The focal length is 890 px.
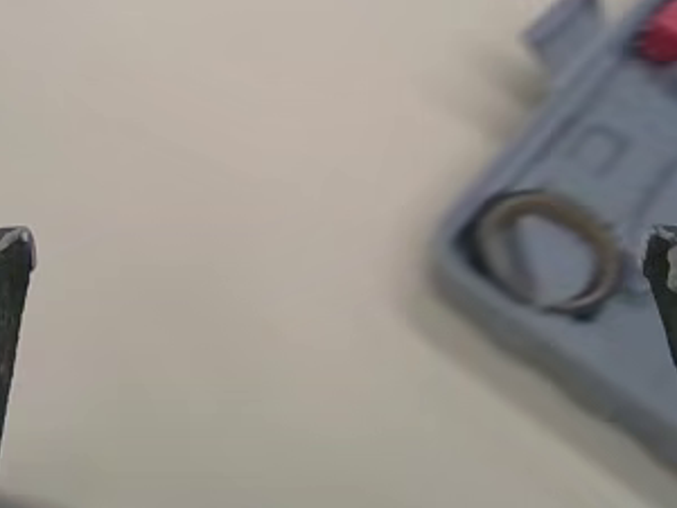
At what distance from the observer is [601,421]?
245mm

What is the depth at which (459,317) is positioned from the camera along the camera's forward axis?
0.851ft

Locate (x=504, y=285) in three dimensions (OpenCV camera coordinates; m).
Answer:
(0.046, 0.008, 0.254)

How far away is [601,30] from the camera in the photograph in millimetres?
311

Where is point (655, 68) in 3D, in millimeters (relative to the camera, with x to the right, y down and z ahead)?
(111, -65, 314)

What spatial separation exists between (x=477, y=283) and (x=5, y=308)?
0.173 m

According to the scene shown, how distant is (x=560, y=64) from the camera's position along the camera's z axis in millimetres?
294

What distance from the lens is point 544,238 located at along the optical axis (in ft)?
0.862

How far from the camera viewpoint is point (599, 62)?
0.310 metres

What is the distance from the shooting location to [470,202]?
26.1cm

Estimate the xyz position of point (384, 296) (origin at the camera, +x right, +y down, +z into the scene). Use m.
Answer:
(0.013, 0.012, 0.260)

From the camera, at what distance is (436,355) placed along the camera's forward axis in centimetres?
25.2

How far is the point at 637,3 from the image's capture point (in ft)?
1.060
